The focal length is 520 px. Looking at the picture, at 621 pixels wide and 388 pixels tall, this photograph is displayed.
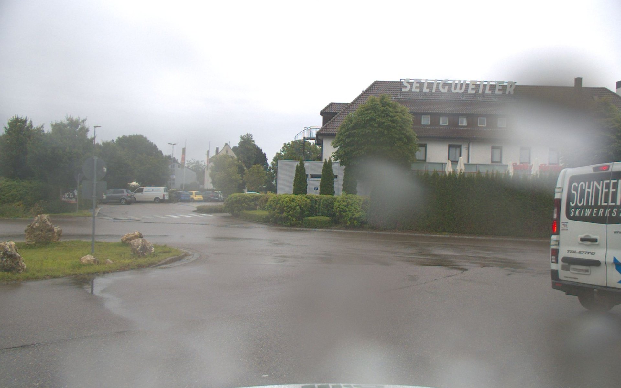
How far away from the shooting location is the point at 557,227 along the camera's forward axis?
7069 millimetres

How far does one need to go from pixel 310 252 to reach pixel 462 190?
12923 millimetres

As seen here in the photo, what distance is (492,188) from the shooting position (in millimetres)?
25254

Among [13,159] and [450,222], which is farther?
[13,159]

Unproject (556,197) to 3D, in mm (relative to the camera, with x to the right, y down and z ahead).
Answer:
(3285, 82, 7121)

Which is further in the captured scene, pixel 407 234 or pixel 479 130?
pixel 479 130

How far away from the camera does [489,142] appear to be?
47.6m

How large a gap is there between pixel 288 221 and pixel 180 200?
4539cm

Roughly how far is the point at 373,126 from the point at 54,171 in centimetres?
2173

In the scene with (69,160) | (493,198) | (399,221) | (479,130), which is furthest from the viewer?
(479,130)

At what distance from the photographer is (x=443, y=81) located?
50.9 m

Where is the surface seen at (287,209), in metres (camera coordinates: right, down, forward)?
(-1.53, 0.98, 28.54)

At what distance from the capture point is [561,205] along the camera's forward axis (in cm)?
705

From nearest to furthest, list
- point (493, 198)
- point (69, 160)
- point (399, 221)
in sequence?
1. point (493, 198)
2. point (399, 221)
3. point (69, 160)

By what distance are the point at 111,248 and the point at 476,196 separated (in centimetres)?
1719

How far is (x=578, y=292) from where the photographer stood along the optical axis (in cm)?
663

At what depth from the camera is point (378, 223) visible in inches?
1064

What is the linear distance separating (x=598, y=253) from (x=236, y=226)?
917 inches

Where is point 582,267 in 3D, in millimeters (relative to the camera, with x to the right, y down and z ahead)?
(3399, 929, 6651)

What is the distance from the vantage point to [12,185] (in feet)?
122

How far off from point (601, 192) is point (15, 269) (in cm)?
927

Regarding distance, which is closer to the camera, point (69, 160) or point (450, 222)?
point (450, 222)

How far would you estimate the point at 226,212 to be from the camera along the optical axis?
1362 inches
